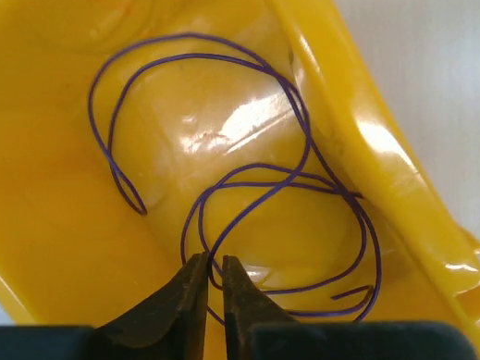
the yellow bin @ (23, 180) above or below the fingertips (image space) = above
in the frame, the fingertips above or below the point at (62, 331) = above
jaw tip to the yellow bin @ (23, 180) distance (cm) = 7.8
